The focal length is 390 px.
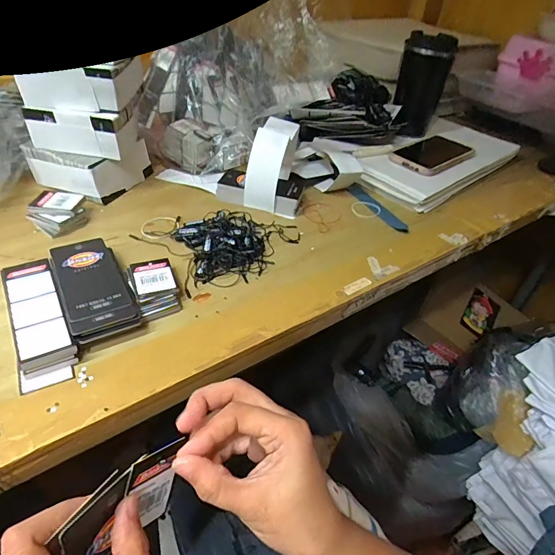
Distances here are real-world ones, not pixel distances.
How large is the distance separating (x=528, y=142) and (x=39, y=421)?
2.953 feet

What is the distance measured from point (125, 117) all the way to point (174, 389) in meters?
0.353

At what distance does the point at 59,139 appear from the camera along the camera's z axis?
0.473 meters

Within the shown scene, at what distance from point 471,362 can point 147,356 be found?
0.702m

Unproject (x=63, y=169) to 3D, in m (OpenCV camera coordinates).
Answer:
(-0.264, -0.132, 0.485)

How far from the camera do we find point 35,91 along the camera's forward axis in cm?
44.5

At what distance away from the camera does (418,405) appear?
865mm

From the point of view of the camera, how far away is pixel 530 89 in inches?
32.32

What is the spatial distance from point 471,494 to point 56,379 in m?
0.766

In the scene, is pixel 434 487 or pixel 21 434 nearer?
pixel 21 434

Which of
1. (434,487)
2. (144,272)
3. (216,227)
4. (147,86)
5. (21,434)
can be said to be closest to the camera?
(21,434)

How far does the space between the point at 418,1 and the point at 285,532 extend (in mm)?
1213

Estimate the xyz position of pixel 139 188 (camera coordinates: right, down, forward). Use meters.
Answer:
(-0.187, -0.120, 0.534)

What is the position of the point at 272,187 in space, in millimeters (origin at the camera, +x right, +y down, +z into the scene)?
(-6, -114, 499)

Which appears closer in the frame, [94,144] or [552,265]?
[94,144]

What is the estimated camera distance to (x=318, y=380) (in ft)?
3.451

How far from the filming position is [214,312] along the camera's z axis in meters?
0.374

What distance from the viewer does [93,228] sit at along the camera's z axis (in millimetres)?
452

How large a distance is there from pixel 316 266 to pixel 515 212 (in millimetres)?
345

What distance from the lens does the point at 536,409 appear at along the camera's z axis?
2.064ft

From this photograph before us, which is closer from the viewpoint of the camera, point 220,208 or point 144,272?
point 144,272

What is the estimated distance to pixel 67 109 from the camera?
455 mm

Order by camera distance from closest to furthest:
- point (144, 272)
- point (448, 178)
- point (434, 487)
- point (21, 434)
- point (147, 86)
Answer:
point (21, 434)
point (144, 272)
point (448, 178)
point (147, 86)
point (434, 487)
